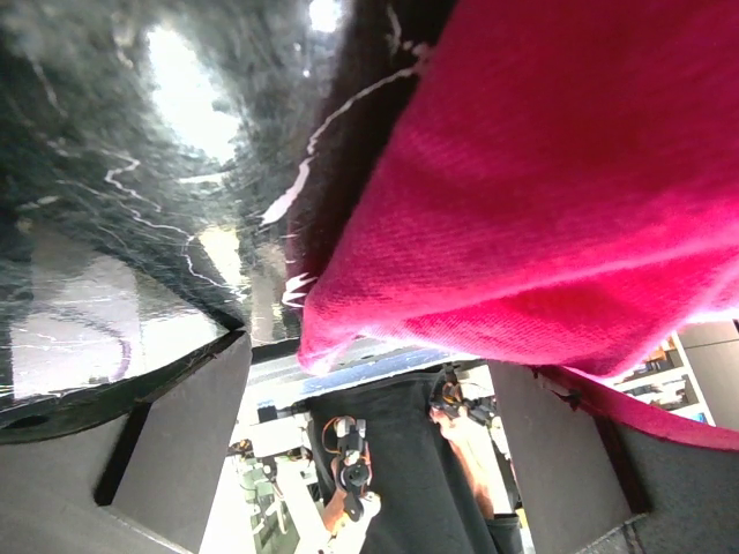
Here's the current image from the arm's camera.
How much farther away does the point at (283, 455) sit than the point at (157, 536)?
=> Roughly 87.6 centimeters farther from the camera.
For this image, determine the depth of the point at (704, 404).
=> Close to 323.3 centimeters.
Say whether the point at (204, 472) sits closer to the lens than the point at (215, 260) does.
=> No.
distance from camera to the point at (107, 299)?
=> The camera is 8.9 centimeters from the point at (107, 299).
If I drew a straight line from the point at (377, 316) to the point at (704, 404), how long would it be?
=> Roughly 407.3 centimeters.
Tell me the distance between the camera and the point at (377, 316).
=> 8.2 centimeters from the camera.
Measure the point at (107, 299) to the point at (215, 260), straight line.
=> I'd say 2.5 centimeters.
